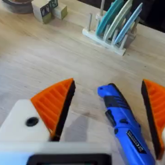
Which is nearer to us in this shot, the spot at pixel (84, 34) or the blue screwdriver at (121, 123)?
The blue screwdriver at (121, 123).
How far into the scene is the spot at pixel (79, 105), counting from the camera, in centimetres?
37.8 centimetres.
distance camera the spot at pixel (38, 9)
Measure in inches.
17.0 inches.
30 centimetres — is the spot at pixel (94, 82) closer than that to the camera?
No.
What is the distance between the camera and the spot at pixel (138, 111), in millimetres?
375 millimetres.
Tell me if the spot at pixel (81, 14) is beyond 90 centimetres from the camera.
No.
